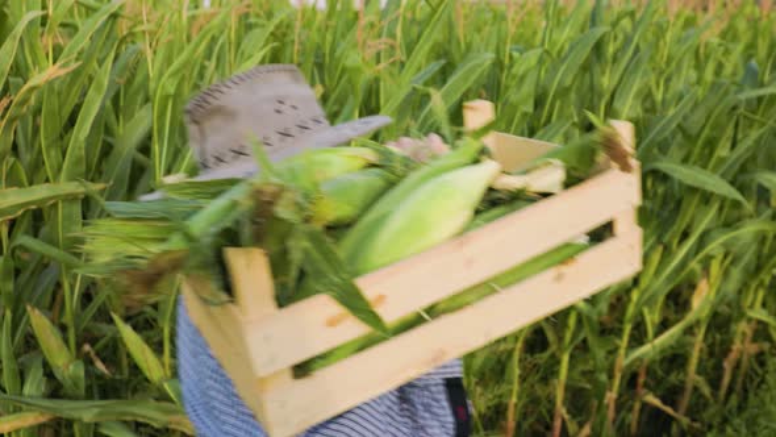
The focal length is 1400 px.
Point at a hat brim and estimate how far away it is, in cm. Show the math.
Location: (309, 142)
Endpoints: (138, 198), (391, 119)
Size in pixels = √((391 - 138)² + (198 - 119)²) = 265 px
Physical size ≈ 33.7 cm
Depth = focal length × physical size / size in pixels = 1400 × 33.7 / 265 = 178.0 cm
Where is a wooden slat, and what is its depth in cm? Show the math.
Location: (441, 270)
Endpoints: (251, 354), (635, 183)
Size in pixels = √((635 - 251)² + (354 - 183)²) = 420 px
Physical size ≈ 47.1 cm
Depth = focal length × physical size / size in pixels = 1400 × 47.1 / 420 = 157.0 cm
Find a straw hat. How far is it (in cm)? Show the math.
Location: (262, 120)
Endpoints: (141, 196), (388, 117)
Size in pixels = √((388 - 141)² + (196 - 117)²) = 259 px
Physical size ≈ 34.1 cm
Depth = focal length × physical size / size in pixels = 1400 × 34.1 / 259 = 184.3 cm
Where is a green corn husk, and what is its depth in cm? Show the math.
Location: (426, 216)
Endpoints: (353, 269), (499, 165)
Size in pixels = √((499 - 353)² + (269 - 165)²) = 179 px
Physical size ≈ 20.1 cm
Depth = focal length × physical size / size in pixels = 1400 × 20.1 / 179 = 157.2 cm
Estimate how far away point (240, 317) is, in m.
1.497
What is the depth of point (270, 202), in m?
1.406
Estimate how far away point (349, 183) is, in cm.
159.4
